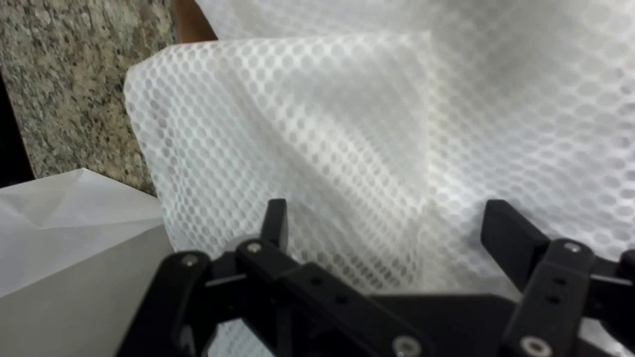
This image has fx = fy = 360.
greater camera distance (pixel 444,341, pixel 64,282) - pixel 64,282
sensor-to-pixel 492,278 distance - 158 millimeters
pixel 482,249 rearward offset from pixel 583,145 - 27 millimeters
pixel 253,153 depth estimate - 166 millimeters
pixel 6,35 camera distance - 351 millimeters
